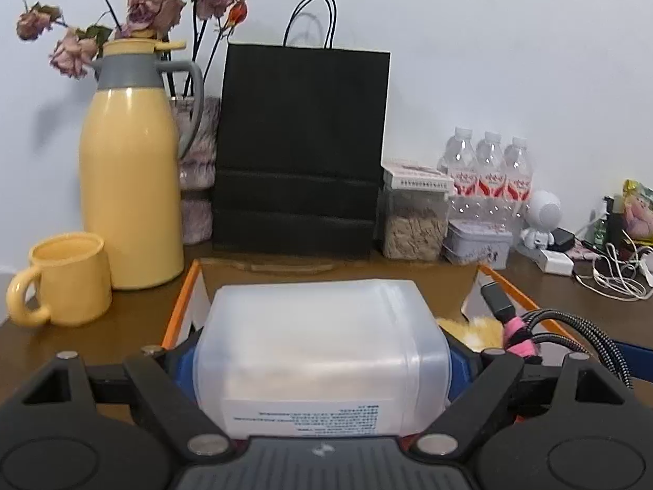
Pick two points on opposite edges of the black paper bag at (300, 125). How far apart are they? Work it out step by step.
Physical size ≈ 32.3 cm
Edges: (291, 254), (307, 48)
Apparent size = √((307 − 291)² + (254 − 48)²) = 207 px
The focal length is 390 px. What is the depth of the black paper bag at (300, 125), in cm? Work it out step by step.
Depth = focal length × physical size / apparent size = 390 × 32.3 / 207 = 60.9 cm
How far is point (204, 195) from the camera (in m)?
0.605
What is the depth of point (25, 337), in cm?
32.1
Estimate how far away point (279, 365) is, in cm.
10.1
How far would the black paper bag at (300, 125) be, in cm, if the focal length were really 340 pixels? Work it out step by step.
Depth = focal length × physical size / apparent size = 340 × 32.3 / 207 = 53.1 cm
